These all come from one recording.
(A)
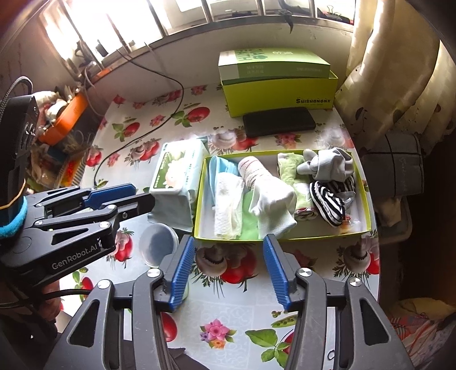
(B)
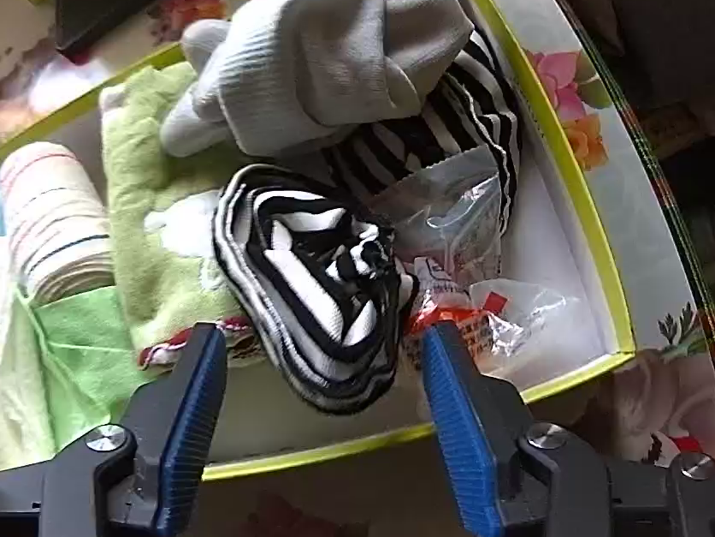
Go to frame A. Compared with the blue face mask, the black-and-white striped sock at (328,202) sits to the right in the photo.
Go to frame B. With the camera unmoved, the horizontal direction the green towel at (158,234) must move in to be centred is right.
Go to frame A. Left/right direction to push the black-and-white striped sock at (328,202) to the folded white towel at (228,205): left.
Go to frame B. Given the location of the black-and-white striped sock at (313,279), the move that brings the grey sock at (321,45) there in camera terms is 0.2 cm to the left, 6.2 cm down and 1.8 cm back.
